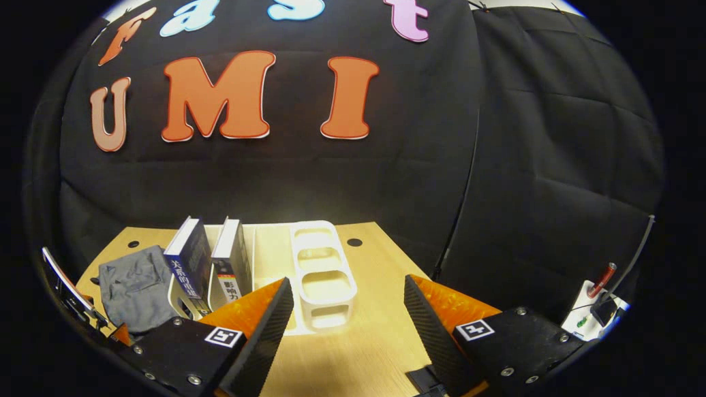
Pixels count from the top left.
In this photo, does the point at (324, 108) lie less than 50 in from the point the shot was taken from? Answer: Yep.
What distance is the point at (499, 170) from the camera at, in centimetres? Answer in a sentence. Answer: The z-distance from the camera to the point at (499, 170) is 80.6 cm.
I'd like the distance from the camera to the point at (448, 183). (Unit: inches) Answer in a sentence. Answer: Seen from the camera, the point at (448, 183) lies at a depth of 39.1 in.
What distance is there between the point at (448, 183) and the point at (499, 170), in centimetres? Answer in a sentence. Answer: The 3D distance between the point at (448, 183) and the point at (499, 170) comes to 26.9 cm.
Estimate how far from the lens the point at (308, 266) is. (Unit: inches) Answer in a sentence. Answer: From the lens, the point at (308, 266) is about 16.1 in away.
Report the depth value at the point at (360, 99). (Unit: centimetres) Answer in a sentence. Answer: The point at (360, 99) has a depth from the camera of 68.4 cm.
